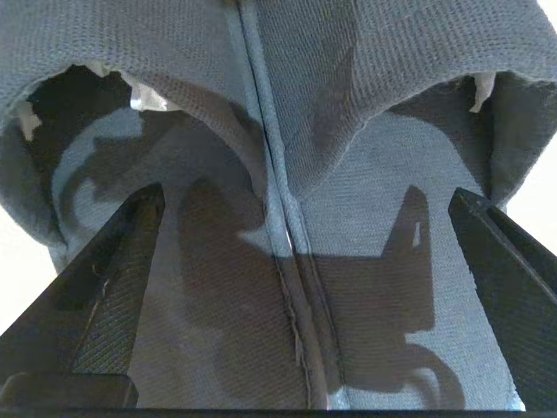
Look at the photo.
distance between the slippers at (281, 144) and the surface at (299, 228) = 30 mm
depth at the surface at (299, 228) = 128 mm
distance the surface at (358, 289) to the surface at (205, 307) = 52 mm
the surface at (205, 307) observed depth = 124 mm
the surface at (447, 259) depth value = 130 mm
